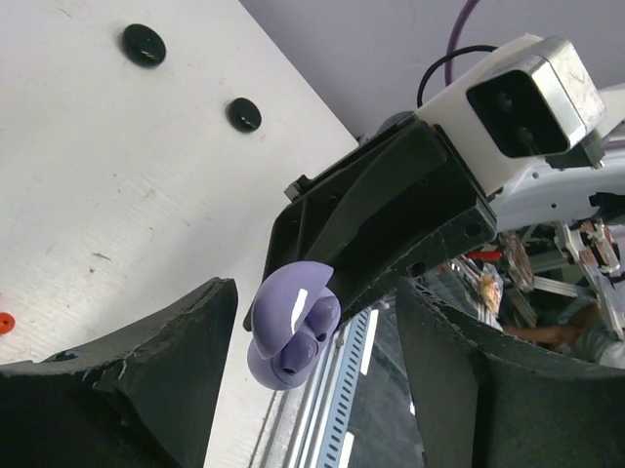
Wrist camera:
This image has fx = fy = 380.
The distance from the camera to point (557,116) is 15cm.
Straight-line distance, point (89,71) to point (252,280): 28cm.
The camera sees point (249,411) at a depth of 40cm.
In camera coordinates, point (80,66) has a depth of 39cm.
